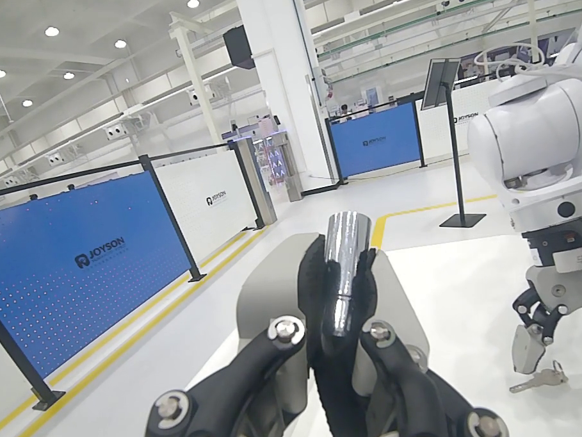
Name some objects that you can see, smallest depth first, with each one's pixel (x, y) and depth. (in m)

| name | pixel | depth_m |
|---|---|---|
| silver key | [554, 376] | 0.335 |
| white barrier panel | [209, 198] | 3.339 |
| white barrier panel | [468, 102] | 4.274 |
| black loudspeaker | [235, 40] | 4.526 |
| blue barrier panel | [387, 138] | 4.985 |

